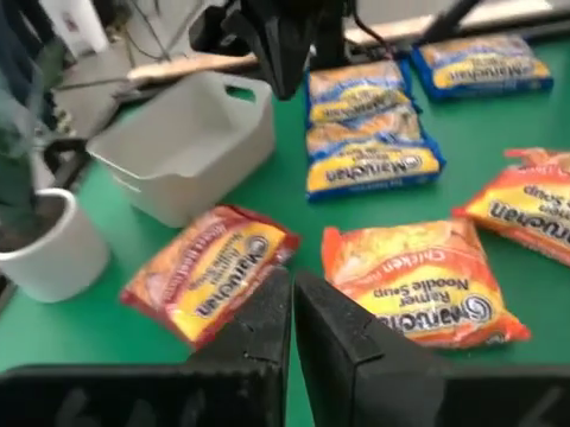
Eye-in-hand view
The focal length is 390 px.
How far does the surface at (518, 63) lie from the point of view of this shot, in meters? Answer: 0.489
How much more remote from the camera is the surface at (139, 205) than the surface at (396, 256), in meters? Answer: 0.137
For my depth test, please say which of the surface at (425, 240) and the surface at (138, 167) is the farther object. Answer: surface at (138, 167)
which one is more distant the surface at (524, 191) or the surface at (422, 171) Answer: surface at (422, 171)
